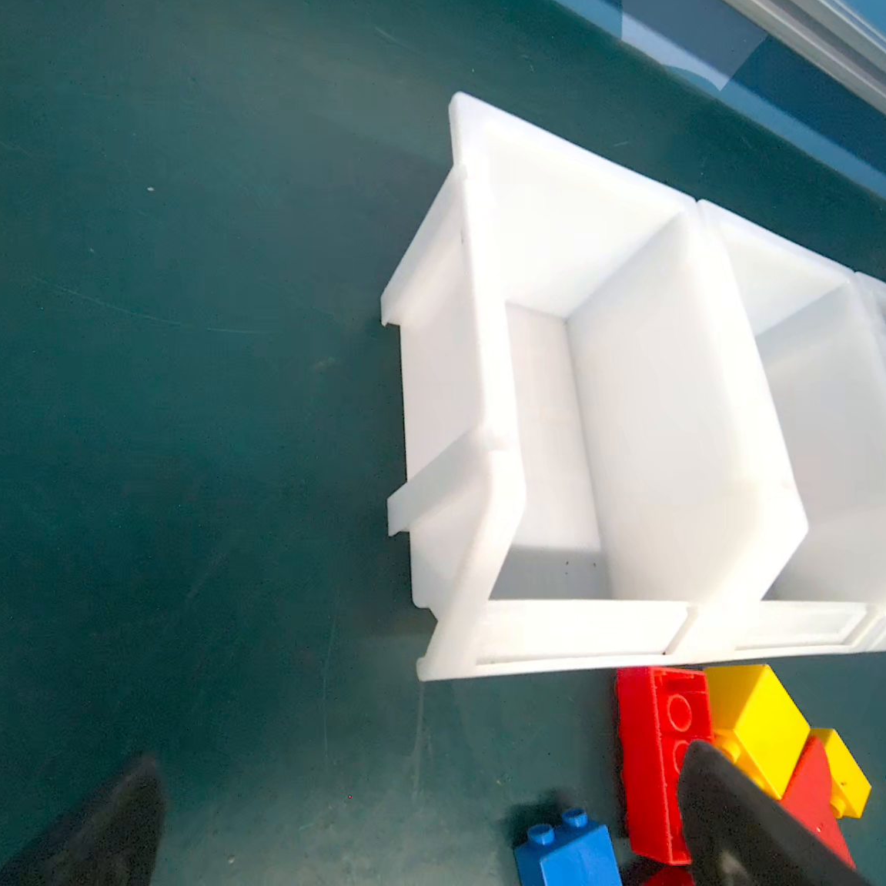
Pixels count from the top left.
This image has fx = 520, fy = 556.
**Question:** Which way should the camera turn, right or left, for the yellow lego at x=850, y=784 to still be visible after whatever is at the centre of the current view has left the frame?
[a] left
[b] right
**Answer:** [b]

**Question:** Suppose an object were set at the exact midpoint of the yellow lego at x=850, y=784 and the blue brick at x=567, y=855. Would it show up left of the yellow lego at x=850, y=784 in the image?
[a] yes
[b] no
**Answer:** [a]

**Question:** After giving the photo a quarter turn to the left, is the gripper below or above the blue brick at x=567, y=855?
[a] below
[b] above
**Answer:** [a]

